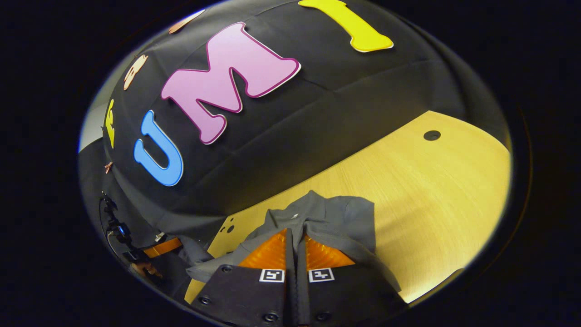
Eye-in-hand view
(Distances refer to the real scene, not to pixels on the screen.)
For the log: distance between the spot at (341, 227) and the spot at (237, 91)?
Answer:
My estimate is 41.4 cm.
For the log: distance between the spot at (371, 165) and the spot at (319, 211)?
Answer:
My estimate is 19.1 cm.
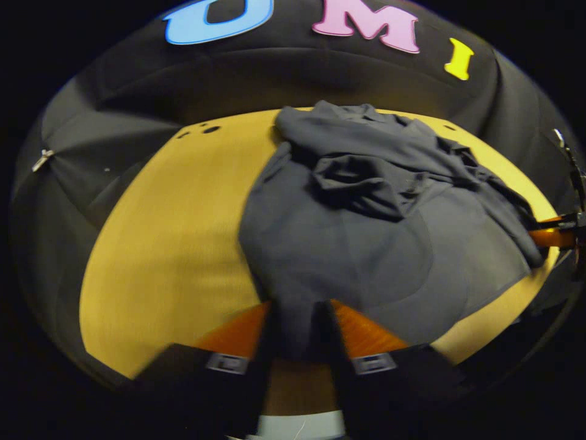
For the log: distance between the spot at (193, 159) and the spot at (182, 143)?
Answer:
My estimate is 15.1 cm.
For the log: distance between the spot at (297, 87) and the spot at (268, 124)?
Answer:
My estimate is 20.2 cm.
